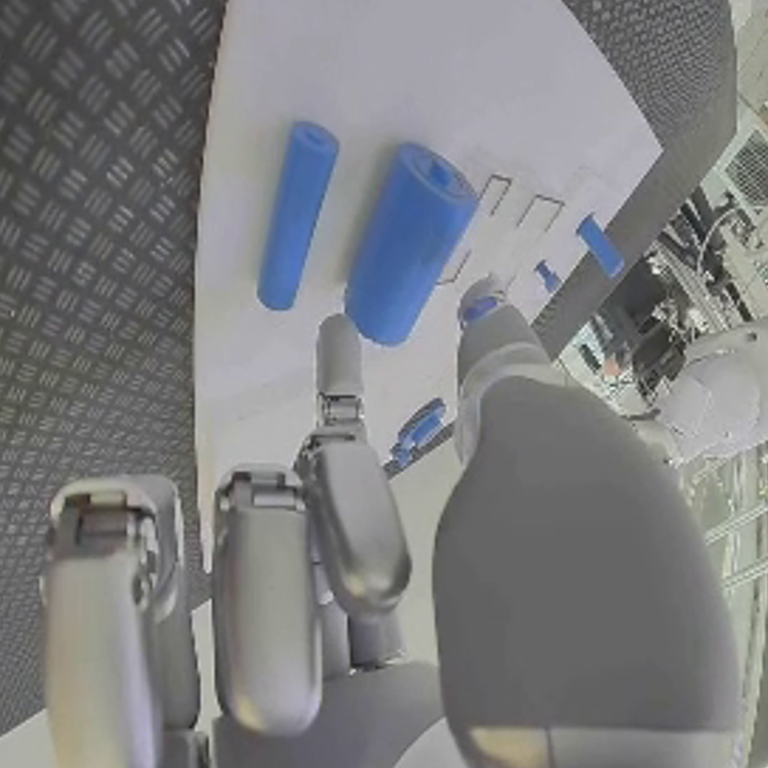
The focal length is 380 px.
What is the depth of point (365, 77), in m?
0.09
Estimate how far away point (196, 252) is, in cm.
10.5
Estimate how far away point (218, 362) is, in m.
0.14
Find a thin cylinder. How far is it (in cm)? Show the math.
Location: (295, 216)
Edges: (277, 307), (316, 125)
Apparent size = sqrt((316 - 277)**2 + (307 - 125)**2) = 186 px
Physical size ~ 4.8 cm
Distance = focal length * physical size / apparent size = 380 * 4.8 / 186 = 9.8 cm
